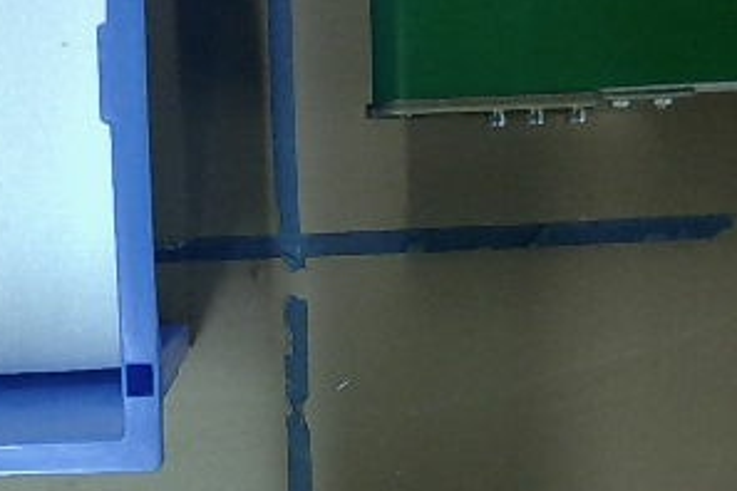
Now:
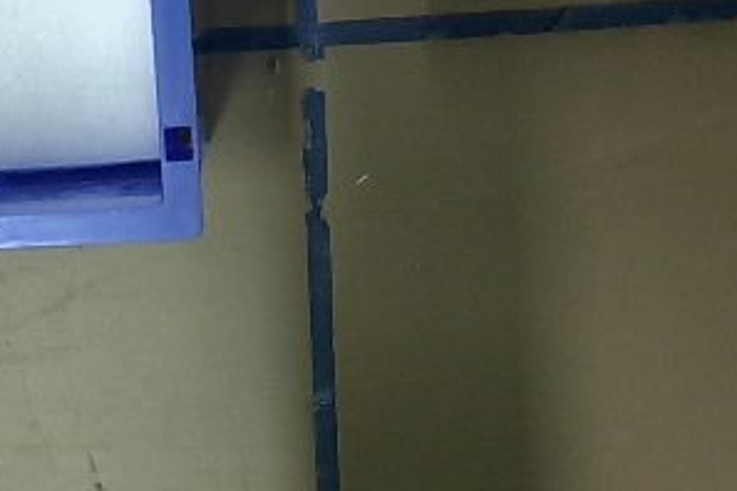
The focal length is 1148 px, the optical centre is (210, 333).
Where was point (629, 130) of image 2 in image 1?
[608, 344]
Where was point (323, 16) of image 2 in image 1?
[306, 228]
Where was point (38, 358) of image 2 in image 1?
out of view
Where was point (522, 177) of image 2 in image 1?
[502, 387]
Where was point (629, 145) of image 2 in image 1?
[608, 358]
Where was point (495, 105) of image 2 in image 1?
[474, 317]
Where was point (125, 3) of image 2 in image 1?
[109, 219]
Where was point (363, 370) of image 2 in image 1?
out of view
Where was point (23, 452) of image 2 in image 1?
out of view
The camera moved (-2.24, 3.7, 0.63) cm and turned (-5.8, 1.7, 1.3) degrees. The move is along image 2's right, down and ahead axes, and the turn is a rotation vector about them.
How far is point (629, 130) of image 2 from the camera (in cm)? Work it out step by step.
Same point in image 1: (608, 344)
Lens distortion: small
Without the rotation = (608, 344) rotated by (5.8, -1.7, -1.3) degrees = (571, 219)
Disparity in y = 219 − 130 = 89 px
Pixels from centre = 219 − 333 = -114 px
Depth = (focal length × move down − pixels from centre × move ahead) / disparity = (1148 × 3.7 − (-114) × 0.63) / 89 = (4247.6 − (-71.82)) / 89 = 4319.42 / 89 = 48.5 cm
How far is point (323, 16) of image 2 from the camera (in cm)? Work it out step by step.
Same point in image 1: (306, 228)
Lens distortion: small
Without the rotation = (306, 228) rotated by (5.8, -1.7, -1.3) degrees = (269, 108)
Disparity in y = 108 − 16 = 92 px
Pixels from centre = 108 − 333 = -225 px
Depth = (focal length × move down − pixels from centre × move ahead) / disparity = (1148 × 3.7 − (-225) × 0.63) / 92 = (4247.6 − (-141.75)) / 92 = 4389.35 / 92 = 47.7 cm
